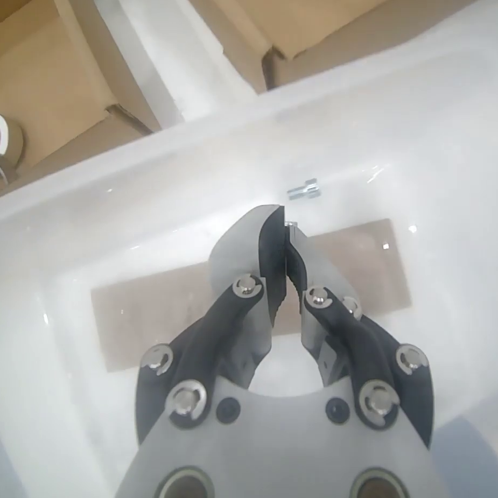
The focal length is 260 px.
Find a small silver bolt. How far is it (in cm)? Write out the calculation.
Position in the image: (304, 194)
Edges: (288, 196), (318, 186)
Size in the image = √((318 - 288)² + (196 - 186)²) = 32 px
True size ≈ 2.3 cm
Depth = focal length · true size / size in the image = 260 · 2.3 / 32 = 18.7 cm
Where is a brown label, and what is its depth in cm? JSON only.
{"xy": [358, 269], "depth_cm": 17.5}
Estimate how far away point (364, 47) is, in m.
0.15
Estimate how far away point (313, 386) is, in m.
0.17
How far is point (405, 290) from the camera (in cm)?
17.3
